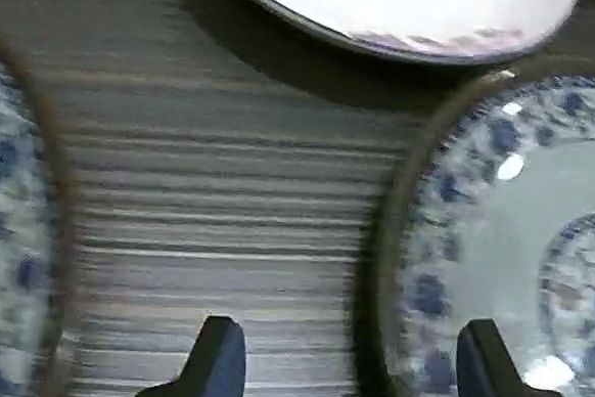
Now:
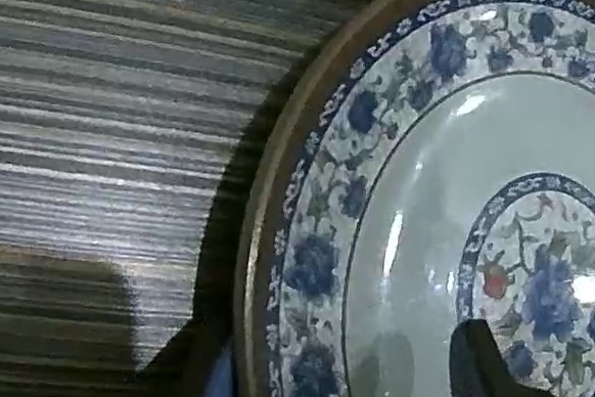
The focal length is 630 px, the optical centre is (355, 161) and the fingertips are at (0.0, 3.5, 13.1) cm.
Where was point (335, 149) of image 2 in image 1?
[432, 215]
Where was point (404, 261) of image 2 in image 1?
[494, 289]
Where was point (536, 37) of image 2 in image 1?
[570, 112]
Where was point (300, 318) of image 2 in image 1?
[423, 331]
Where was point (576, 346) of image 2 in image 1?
out of view
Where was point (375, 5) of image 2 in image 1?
[443, 112]
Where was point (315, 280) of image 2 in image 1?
[431, 305]
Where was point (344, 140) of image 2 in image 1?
[437, 209]
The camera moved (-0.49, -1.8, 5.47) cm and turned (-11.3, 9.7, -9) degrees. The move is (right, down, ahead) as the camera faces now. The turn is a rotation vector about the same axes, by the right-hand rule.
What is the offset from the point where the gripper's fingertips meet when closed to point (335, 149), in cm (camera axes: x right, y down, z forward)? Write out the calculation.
Same point in image 1: (432, 215)
Lens distortion: small
With the camera's turn undone = (432, 215) rotated by (11.3, -9.7, 9) degrees = (325, 94)
Disparity in y = 94 - 149 = -55 px
Pixels from centre = 94 - 161 = -67 px
Depth = (focal length * move down - pixels from centre * move ahead) / disparity = (630 * (-1.8) - (-67) * 5.47) / (-55) = (-1134 - (-366.49)) / (-55) = -767.51 / (-55) = 14.0 cm
Right of the camera = (x - centre x) * depth / focal length = (335 - 355) * 14.0 / 630 = -0.4 cm
Down from the camera = (y - centre y) * depth / focal length = (149 - 161) * 14.0 / 630 = -0.3 cm
Offset = (right, down, depth) - fingertips = (-0.4, -0.3, 14.0) - (0.0, 3.5, 13.1) = (-0.4, -3.8, 0.9) cm
Would closing now pinch that exact spot? no
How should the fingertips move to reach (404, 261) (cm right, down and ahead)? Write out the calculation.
Same point in image 1: (494, 289)
Lens distortion: small
With the camera's turn undone = (494, 289) rotated by (11.3, -9.7, 9) degrees = (372, 173)
Disparity in y = 173 - 261 = -88 px
Pixels from centre = 173 - 161 = 12 px
Depth = (focal length * move down - pixels from centre * move ahead) / disparity = (630 * (-1.8) - 12 * 5.47) / (-88) = (-1134 - 65.64) / (-88) = -1199.64 / (-88) = 13.6 cm
Right of the camera = (x - centre x) * depth / focal length = (404 - 355) * 13.6 / 630 = 1.1 cm
Down from the camera = (y - centre y) * depth / focal length = (261 - 161) * 13.6 / 630 = 2.2 cm
Offset = (right, down, depth) - fingertips = (1.1, 2.2, 13.6) - (0.0, 3.5, 13.1) = (1.1, -1.3, 0.5) cm
Would closing now pinch that exact spot? maybe
